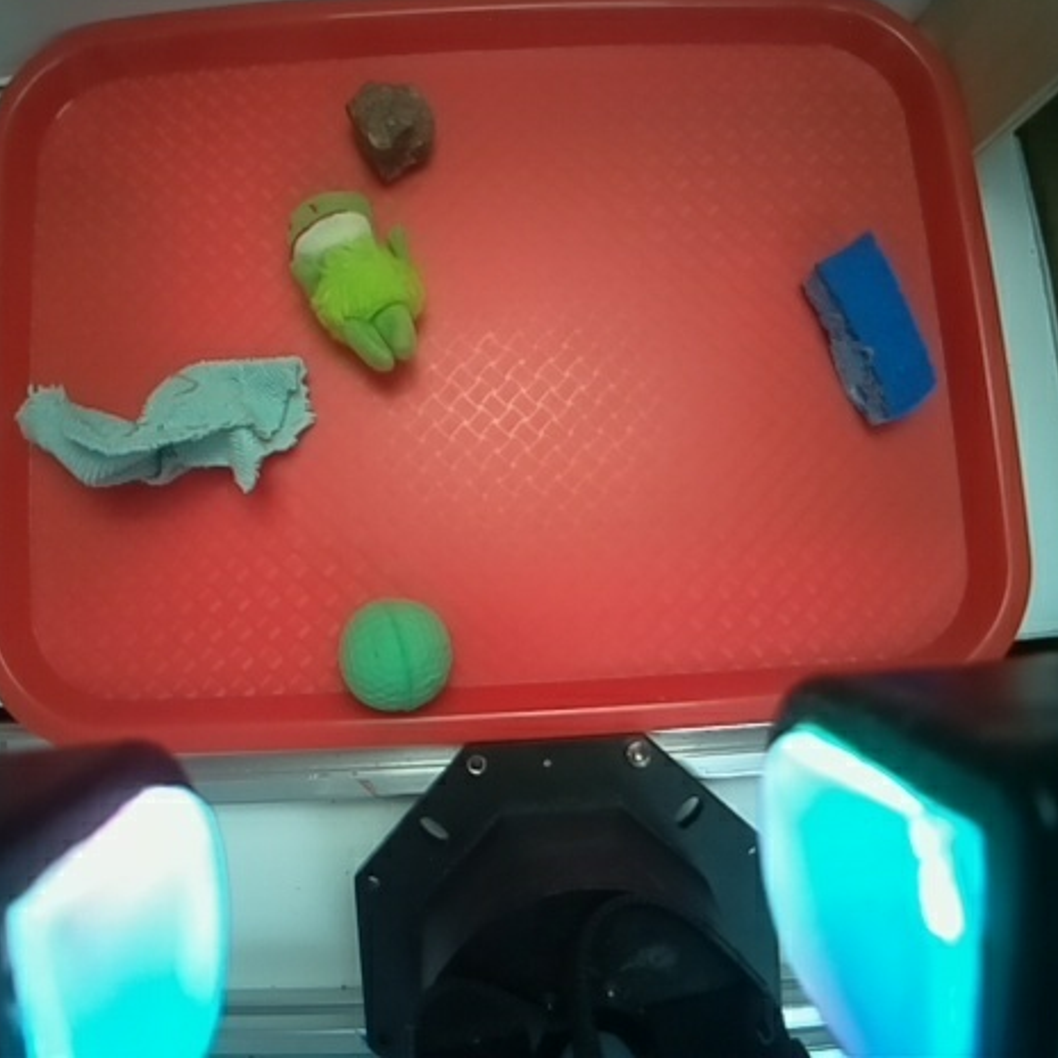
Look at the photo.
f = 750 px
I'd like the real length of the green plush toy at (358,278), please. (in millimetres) close to 74 millimeters
